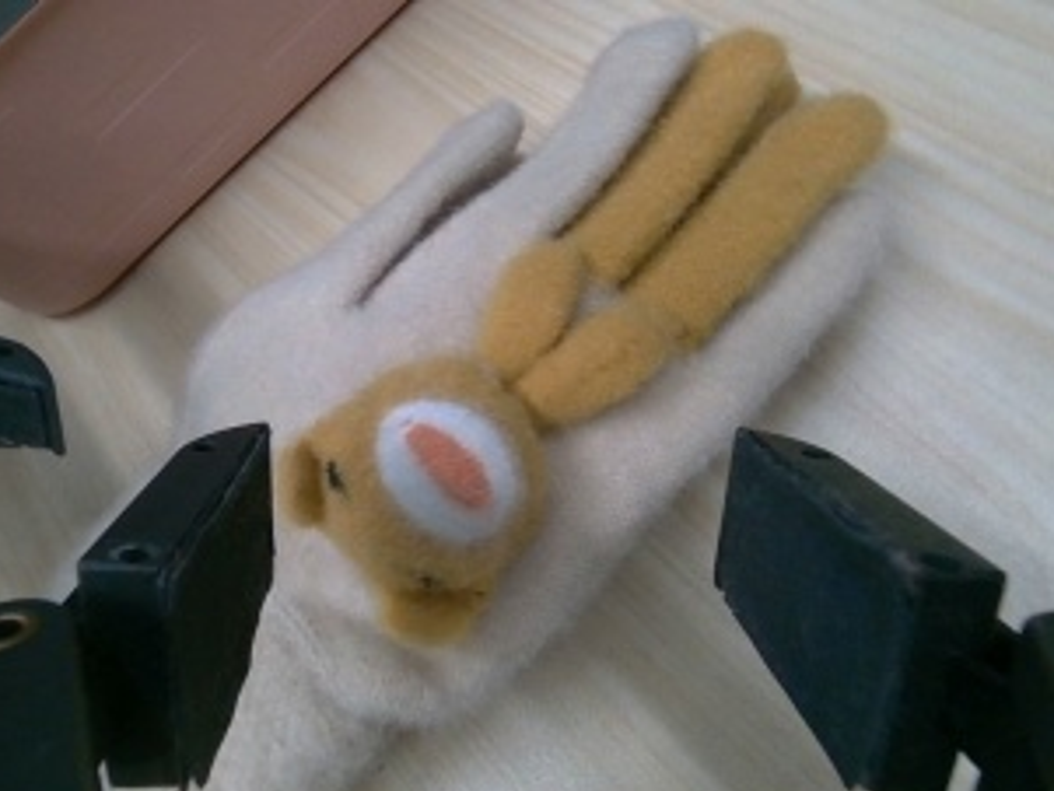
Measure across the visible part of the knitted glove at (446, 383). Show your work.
Physical size ≈ 8.4 cm
Endpoints: (326, 250), (612, 567)
Size in the image = √((612 - 326)² + (567 - 250)²) = 427 px
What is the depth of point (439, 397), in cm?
12.1
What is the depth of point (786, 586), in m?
0.09
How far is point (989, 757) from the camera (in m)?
0.06
